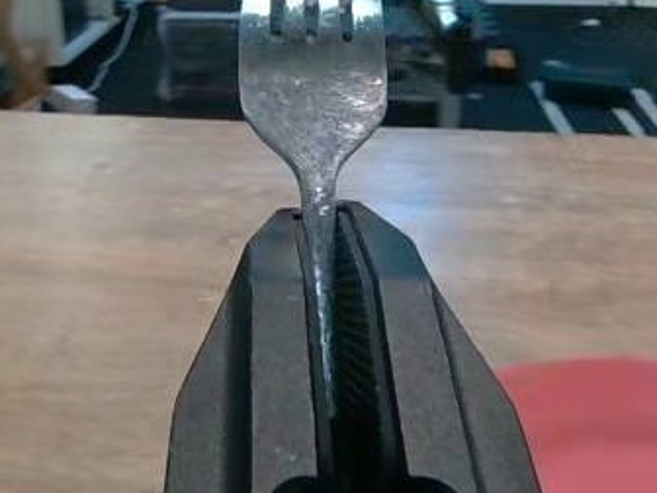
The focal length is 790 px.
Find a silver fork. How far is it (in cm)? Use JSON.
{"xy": [309, 59], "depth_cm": 12.8}
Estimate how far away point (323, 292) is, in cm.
9.0
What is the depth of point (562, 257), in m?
0.444
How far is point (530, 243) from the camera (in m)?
0.458
